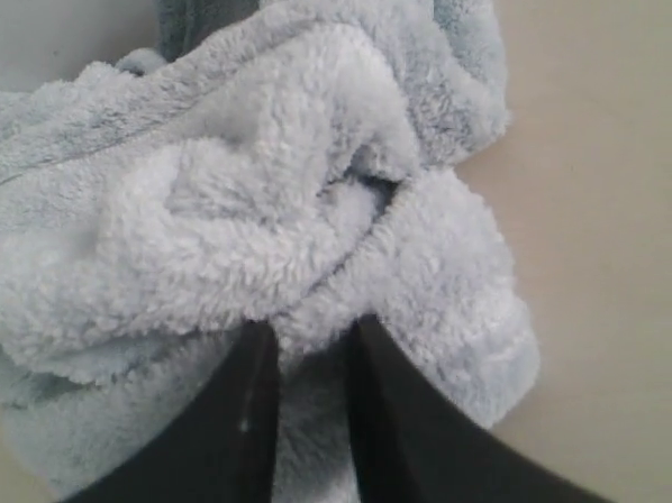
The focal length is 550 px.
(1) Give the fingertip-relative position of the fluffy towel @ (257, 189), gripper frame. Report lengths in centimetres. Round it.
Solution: Left 1 cm, up 4 cm, forward 0 cm
